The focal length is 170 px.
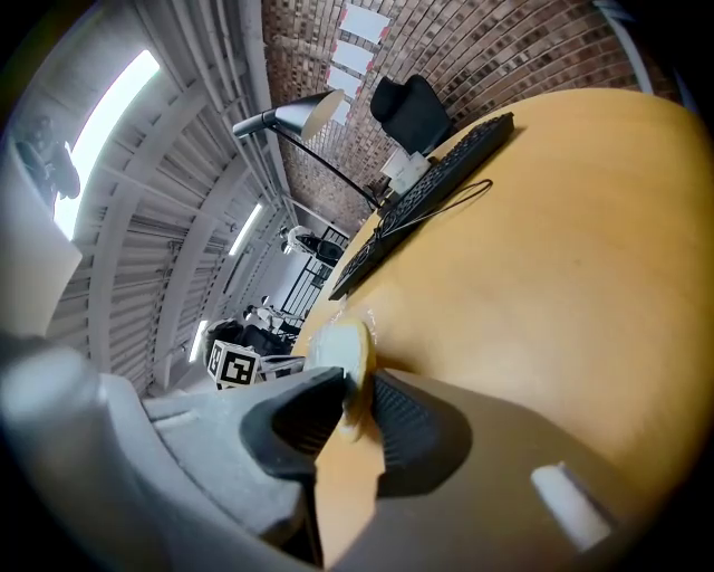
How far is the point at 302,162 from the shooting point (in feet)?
8.14

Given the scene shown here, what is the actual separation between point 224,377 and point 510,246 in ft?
1.28

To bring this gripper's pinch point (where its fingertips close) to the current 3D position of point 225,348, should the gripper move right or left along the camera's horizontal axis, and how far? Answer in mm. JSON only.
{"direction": "left", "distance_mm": 209}

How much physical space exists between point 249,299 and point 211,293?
1.10 metres

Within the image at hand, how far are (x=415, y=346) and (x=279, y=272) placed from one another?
5.14 meters

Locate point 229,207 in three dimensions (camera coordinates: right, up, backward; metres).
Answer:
(-2.692, 1.631, -2.796)

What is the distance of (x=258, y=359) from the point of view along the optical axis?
25.9 centimetres

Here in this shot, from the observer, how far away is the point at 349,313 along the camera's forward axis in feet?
1.02

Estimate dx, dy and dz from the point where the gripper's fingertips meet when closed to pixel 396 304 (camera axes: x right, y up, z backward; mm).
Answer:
(52, 31, -89)

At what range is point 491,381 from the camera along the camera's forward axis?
7.1 centimetres

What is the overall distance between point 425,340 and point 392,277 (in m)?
0.12

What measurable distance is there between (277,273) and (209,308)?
2232 mm

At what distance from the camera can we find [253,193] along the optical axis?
3419 mm

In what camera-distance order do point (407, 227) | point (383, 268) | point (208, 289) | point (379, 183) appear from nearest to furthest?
point (407, 227) → point (383, 268) → point (379, 183) → point (208, 289)

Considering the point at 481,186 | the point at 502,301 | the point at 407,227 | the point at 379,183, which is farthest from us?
the point at 379,183

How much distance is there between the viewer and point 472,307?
107 millimetres

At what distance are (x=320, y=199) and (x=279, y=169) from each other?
1.17m

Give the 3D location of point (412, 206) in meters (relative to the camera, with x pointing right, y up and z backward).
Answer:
(0.078, 0.116, -0.225)

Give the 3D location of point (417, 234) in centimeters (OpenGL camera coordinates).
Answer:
(8.7, 7.6, -23.5)

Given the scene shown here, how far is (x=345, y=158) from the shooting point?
76.28 inches

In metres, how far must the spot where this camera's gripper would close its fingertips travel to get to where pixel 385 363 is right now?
0.07

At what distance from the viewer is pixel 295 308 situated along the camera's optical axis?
4.61m

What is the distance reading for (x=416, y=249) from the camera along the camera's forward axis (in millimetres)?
217

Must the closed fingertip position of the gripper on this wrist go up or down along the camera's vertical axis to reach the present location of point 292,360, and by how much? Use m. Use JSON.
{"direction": "down", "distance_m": 0.116}

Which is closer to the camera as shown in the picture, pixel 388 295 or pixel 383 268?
pixel 388 295

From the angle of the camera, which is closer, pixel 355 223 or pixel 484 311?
pixel 484 311

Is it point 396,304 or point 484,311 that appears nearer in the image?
point 484,311
